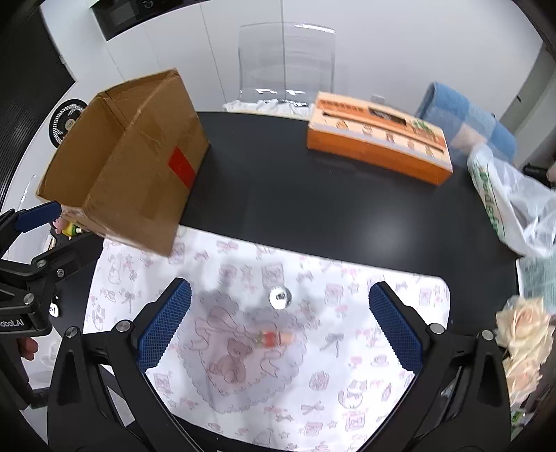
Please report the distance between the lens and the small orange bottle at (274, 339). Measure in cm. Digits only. 31.5
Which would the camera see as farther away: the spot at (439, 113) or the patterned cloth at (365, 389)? spot at (439, 113)
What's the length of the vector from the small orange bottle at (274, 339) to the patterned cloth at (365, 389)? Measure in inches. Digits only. 7.7
